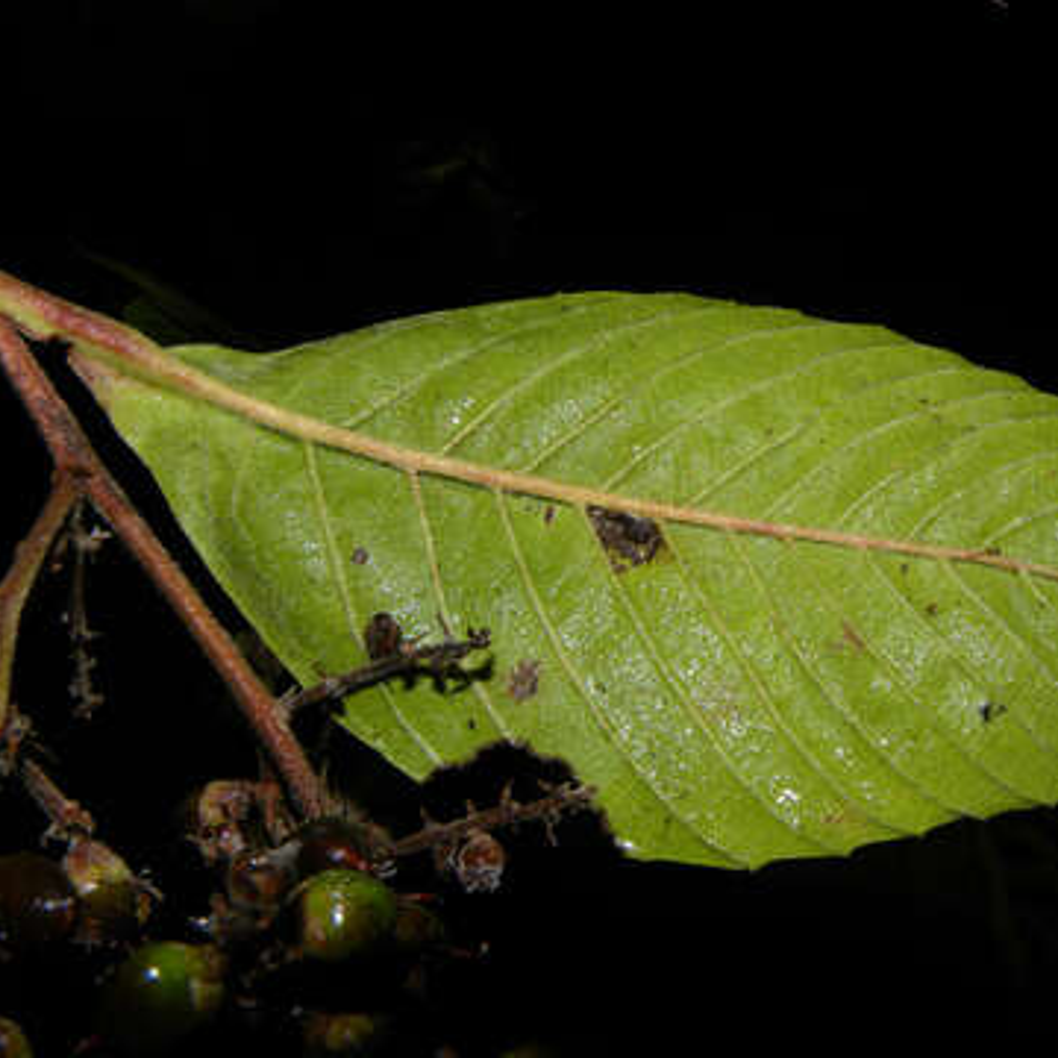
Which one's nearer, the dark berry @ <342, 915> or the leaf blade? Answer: The dark berry.
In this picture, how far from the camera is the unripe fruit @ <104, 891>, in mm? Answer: 122 millimeters.
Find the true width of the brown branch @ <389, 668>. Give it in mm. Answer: 2 millimeters.
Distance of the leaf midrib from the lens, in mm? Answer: 135 millimeters.
